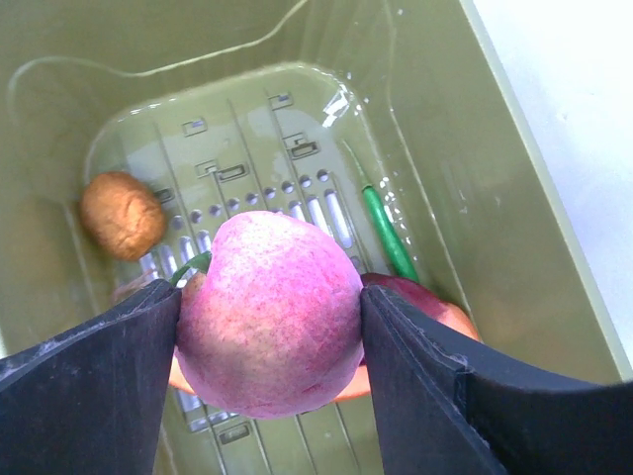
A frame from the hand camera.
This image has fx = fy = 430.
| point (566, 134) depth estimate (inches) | 15.1 |
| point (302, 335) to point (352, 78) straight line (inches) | 11.2 |
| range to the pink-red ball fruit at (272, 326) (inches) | 4.7 |
